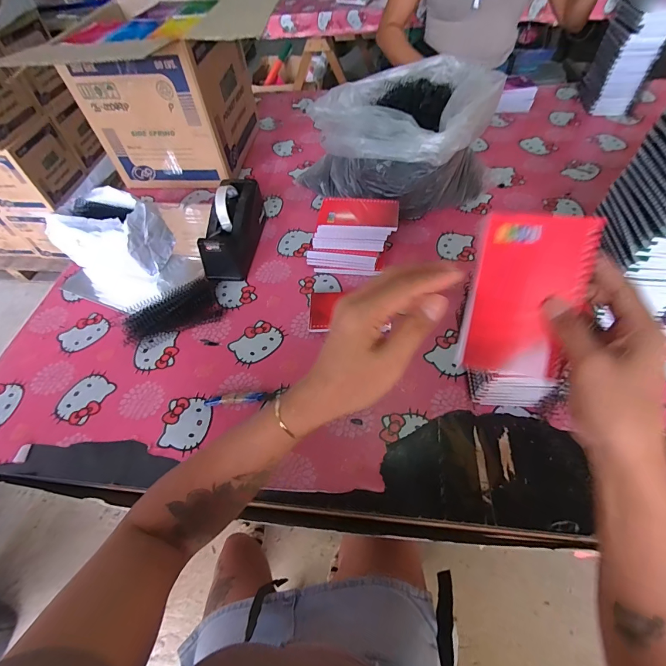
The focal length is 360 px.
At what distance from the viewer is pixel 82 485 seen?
0.49 metres

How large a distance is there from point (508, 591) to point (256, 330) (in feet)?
3.75

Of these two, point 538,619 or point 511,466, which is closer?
point 511,466

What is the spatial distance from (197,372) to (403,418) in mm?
329

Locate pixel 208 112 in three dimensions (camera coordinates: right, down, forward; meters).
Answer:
(-0.265, -0.470, 0.757)

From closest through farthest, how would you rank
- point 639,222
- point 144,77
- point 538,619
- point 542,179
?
point 639,222, point 144,77, point 542,179, point 538,619

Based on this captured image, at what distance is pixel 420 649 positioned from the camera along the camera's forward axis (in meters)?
0.50

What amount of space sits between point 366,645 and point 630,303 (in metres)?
0.56

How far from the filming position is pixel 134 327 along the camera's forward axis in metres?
0.61

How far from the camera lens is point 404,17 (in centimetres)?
111.9

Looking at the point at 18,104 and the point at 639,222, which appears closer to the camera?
the point at 639,222

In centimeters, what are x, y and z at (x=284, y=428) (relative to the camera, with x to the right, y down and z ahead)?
(-4.0, 7.9, 29.4)

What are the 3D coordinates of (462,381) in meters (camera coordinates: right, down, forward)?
(0.192, 0.073, 0.530)

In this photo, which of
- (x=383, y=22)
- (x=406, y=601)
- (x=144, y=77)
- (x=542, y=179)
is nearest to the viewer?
(x=406, y=601)

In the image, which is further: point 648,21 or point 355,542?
point 648,21

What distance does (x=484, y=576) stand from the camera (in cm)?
111.6

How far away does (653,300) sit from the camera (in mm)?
511

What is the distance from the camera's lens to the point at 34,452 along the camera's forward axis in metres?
0.51

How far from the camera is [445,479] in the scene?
0.45 m

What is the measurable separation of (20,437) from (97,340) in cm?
18.1

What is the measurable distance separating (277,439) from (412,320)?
149 millimetres

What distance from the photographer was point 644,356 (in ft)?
0.79

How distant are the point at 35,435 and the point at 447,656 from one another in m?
0.65
